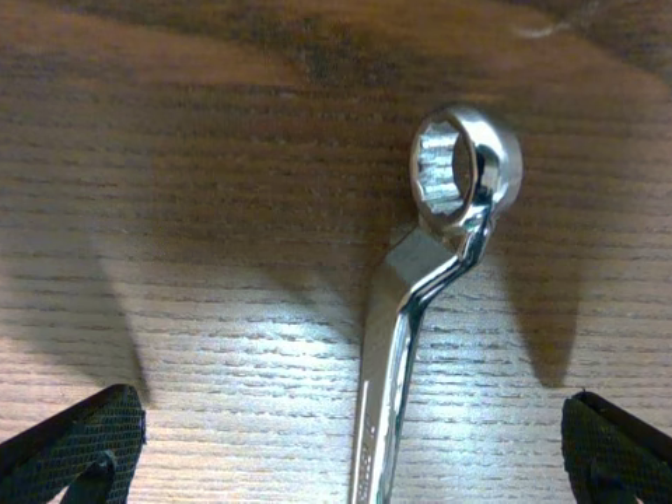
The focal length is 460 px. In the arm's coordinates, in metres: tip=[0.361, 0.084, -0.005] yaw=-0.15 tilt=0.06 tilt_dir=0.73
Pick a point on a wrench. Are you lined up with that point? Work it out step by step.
Wrench: at (396, 336)
Spot straight below the gripper: (349, 390)
Error right in the picture ≈ 0.009 m
Error up in the picture ≈ 0.018 m
Picture right, in the arm's axes = (cos(yaw), sin(yaw)) = (cos(-0.15), sin(-0.15)) = (0.989, -0.149)
Picture up, in the arm's axes = (-sin(yaw), cos(yaw)) = (0.149, 0.989)
Move = error right × picture right + error up × picture up = 0.009 × (0.989, -0.149) + 0.018 × (0.149, 0.989) = (0.012, 0.016) m
Goal = tip + move = (0.361, 0.084) + (0.012, 0.016) = (0.373, 0.100) m
Length of the move = √(0.012² + 0.016²) = 0.02000 m
Lined up (within 0.02 m)? 0.02000 ≥ 0.02, so no
